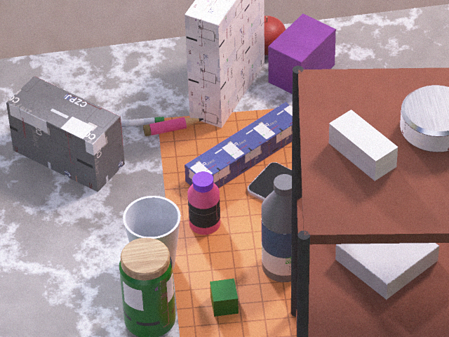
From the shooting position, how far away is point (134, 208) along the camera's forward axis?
2663 mm

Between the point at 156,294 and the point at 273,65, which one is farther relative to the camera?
the point at 273,65

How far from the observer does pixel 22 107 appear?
2.79m

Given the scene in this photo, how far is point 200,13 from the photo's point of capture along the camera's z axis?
2.76 m

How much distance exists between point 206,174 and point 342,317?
45.1cm

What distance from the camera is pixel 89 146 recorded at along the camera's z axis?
2.75 metres

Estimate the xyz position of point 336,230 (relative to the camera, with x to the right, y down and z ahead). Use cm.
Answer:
(12.7, 7.0, 211.8)

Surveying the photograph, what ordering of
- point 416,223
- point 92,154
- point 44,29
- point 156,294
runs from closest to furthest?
point 416,223 → point 156,294 → point 92,154 → point 44,29

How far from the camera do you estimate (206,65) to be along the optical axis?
9.237 feet

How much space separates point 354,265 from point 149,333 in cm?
38.0

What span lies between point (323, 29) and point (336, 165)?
0.78 metres

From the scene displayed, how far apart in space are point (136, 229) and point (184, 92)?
13.65 inches

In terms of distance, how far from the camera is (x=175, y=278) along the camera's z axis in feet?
8.84

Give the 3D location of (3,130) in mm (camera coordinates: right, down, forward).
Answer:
(-343, -59, 2908)

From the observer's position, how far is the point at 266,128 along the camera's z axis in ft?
9.33

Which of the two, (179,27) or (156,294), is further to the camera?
(179,27)

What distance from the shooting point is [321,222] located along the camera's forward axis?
2.13 metres

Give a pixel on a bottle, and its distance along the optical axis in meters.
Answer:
(277, 230), 2.605 meters
